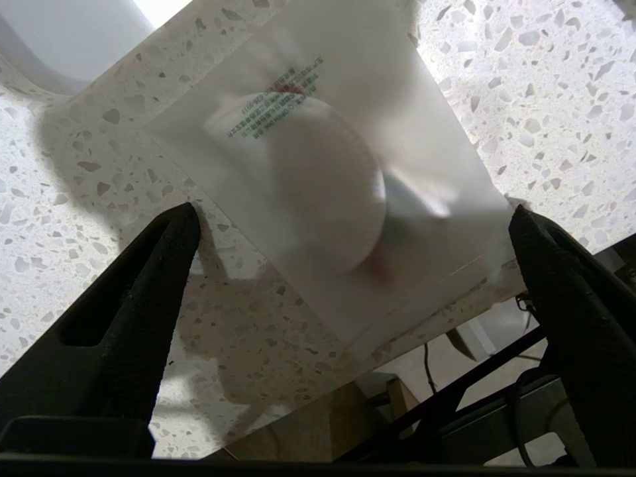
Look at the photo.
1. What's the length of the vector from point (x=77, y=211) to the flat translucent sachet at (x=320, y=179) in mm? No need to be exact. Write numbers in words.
Seventy-two millimetres.
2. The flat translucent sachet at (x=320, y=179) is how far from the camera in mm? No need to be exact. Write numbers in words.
One hundred sixteen millimetres.
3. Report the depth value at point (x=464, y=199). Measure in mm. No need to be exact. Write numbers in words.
One hundred twenty-three millimetres.
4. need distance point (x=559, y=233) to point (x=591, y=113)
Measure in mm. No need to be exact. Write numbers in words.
Thirty-five millimetres.
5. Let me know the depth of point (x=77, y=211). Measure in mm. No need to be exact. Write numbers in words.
One hundred twenty-six millimetres.
